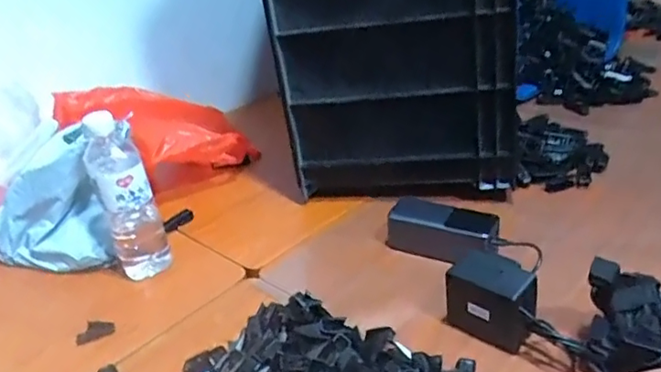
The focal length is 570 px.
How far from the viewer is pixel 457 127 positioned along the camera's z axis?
777 mm

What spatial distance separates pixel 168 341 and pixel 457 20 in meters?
0.511

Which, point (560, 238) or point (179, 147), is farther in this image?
point (179, 147)

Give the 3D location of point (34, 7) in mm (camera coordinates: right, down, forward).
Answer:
(-729, -438, 1400)

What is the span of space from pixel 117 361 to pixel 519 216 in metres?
0.542

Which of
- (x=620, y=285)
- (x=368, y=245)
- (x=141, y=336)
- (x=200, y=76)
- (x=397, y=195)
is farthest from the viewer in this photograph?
(x=200, y=76)

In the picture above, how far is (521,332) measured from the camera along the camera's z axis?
562 millimetres

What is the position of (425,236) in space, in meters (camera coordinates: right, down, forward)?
(0.117, 0.062, 0.699)

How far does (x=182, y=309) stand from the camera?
2.209ft

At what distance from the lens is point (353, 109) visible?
0.807 metres

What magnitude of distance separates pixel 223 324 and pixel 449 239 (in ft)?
0.924

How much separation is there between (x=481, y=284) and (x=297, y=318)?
18.5 cm

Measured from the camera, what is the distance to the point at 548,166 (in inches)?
34.25

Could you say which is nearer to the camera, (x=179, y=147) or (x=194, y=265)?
(x=194, y=265)

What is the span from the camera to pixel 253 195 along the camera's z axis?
2.928 feet

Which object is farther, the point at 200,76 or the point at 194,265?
the point at 200,76

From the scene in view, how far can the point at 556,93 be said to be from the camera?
1215 mm

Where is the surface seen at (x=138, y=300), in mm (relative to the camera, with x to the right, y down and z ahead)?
(-233, 139, 691)

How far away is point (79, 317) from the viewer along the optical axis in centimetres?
66.2

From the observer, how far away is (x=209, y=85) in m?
1.415

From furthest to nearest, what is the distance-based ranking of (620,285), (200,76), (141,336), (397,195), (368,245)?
(200,76)
(397,195)
(368,245)
(141,336)
(620,285)

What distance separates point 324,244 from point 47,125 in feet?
1.401

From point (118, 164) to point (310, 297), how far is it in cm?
29.0
